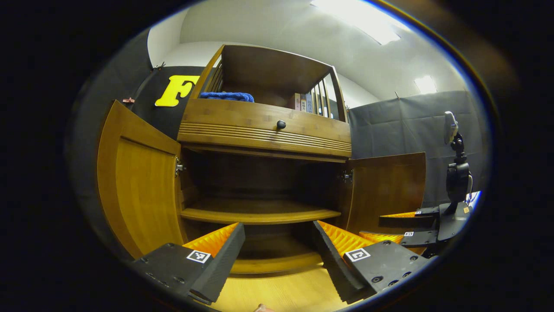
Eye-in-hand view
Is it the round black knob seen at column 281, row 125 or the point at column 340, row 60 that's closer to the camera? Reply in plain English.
Looks like the round black knob seen at column 281, row 125.
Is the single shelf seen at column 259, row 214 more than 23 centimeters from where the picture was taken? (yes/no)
yes
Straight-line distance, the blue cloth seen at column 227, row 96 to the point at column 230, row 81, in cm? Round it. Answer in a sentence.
That's roughly 50 centimeters.
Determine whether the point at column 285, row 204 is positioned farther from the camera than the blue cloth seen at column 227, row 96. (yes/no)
yes
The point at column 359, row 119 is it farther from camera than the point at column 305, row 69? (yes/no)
yes
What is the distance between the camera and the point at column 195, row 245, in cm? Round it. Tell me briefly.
About 8 centimeters from the camera.
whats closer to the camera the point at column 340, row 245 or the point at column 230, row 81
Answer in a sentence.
The point at column 340, row 245 is in front.
